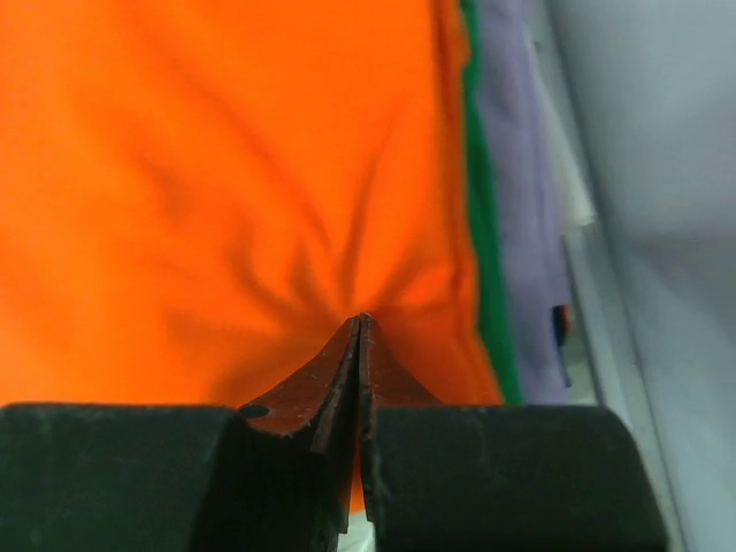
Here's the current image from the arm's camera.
Q1. What's the range from the camera to the surface at <537, 242>? Answer in a sentence.
A1. The camera sees the surface at <537, 242> at a depth of 7.0 in.

Q2. Camera distance of the bright orange-red t-shirt @ <231, 173>? Answer in a sentence.
A2. The depth of the bright orange-red t-shirt @ <231, 173> is 6.0 in.

Q3. I want to know how far the surface at <70, 37> is from the camera. Answer in a sentence.
A3. The depth of the surface at <70, 37> is 6.0 in.

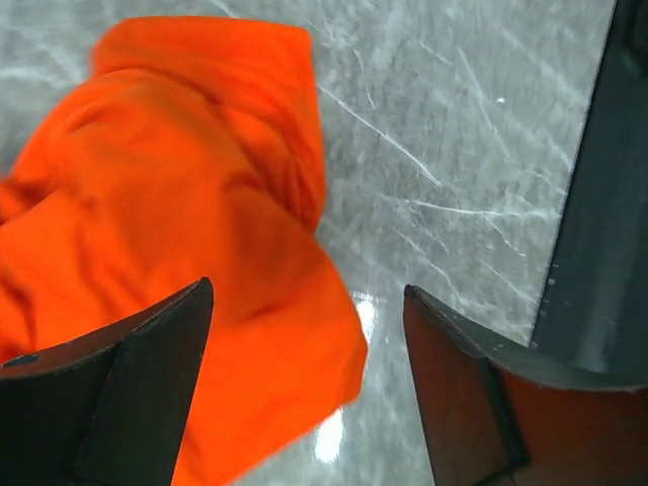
Q4. What's the range from the camera to the surface at <70, 433>? Answer in a sentence.
A4. The camera sees the surface at <70, 433> at a depth of 2.6 in.

Q5. Camera distance of the shirt @ <172, 182>? Answer in a sentence.
A5. The depth of the shirt @ <172, 182> is 8.0 in.

Q6. I want to know how far the surface at <307, 152> is from the camera. Answer in a sentence.
A6. The depth of the surface at <307, 152> is 10.9 in.

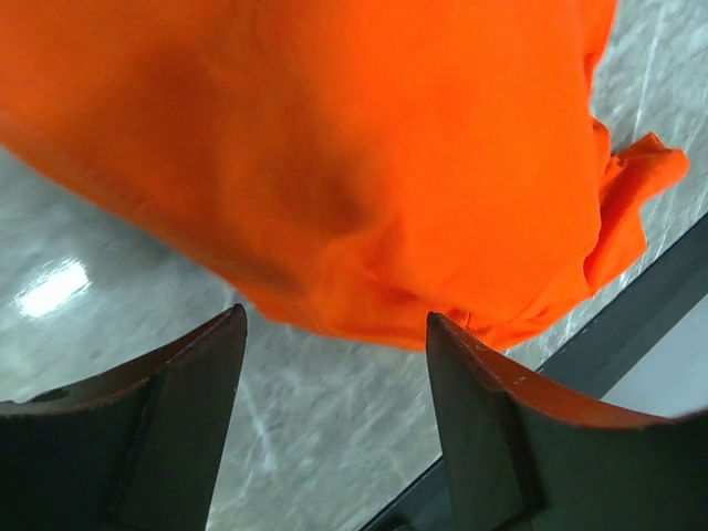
Q7. What's the range from the camera to the surface at <92, 16>? Answer in a sentence.
A7. The camera sees the surface at <92, 16> at a depth of 4.7 in.

Q8. Camera distance of the orange cloth @ <333, 155>? Answer in a sentence.
A8. The depth of the orange cloth @ <333, 155> is 6.4 in.

Q9. I want to know how far the surface at <667, 284> is from the camera. Answer in a sentence.
A9. The depth of the surface at <667, 284> is 15.8 in.

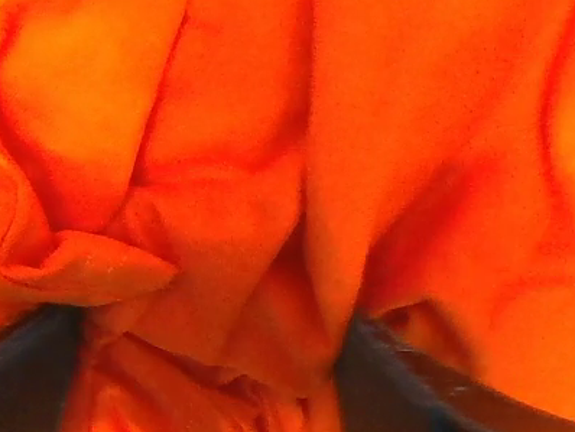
Q10. What's the range from the camera to the t-shirt @ <241, 83>? Answer in a sentence.
A10. The camera sees the t-shirt @ <241, 83> at a depth of 4.7 in.

Q11. Camera distance of the surface at <234, 172>? Answer in a sentence.
A11. The depth of the surface at <234, 172> is 4.8 in.

Q12. I want to know how far the surface at <539, 220> is from the camera. Answer in a sentence.
A12. The depth of the surface at <539, 220> is 5.3 in.

